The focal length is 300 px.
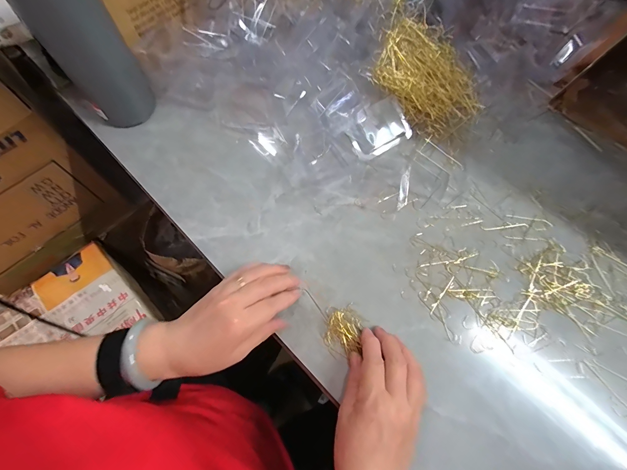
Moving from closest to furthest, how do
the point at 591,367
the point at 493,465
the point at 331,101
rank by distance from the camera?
the point at 493,465
the point at 591,367
the point at 331,101

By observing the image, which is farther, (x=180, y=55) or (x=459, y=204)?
(x=180, y=55)

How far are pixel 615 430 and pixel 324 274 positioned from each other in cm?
33.5

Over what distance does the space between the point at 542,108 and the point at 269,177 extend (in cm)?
44.7

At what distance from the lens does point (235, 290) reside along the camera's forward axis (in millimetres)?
304

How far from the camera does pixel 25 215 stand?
58.2 cm

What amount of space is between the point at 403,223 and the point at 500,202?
0.469 ft

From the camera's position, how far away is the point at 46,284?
623 mm

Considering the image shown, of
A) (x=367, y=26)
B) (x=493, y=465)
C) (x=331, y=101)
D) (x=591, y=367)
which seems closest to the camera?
(x=493, y=465)

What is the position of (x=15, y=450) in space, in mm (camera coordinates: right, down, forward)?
(-169, 123, 171)

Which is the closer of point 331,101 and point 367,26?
point 331,101

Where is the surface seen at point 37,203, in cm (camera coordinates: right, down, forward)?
(-53.1, -6.1, 57.8)

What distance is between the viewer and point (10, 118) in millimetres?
447

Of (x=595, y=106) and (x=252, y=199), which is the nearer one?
(x=252, y=199)

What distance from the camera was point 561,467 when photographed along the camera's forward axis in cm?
29.6

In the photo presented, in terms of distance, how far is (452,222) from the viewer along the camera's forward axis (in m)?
0.396

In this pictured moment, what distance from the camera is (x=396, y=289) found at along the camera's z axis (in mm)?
359

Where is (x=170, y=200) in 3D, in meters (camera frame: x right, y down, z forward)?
(-0.193, -0.046, 0.406)

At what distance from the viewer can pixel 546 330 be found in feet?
1.130

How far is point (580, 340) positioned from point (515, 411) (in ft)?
0.393

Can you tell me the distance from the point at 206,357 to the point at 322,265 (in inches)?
6.32

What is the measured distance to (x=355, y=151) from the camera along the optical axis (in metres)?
0.435

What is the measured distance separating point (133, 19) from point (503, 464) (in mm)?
716
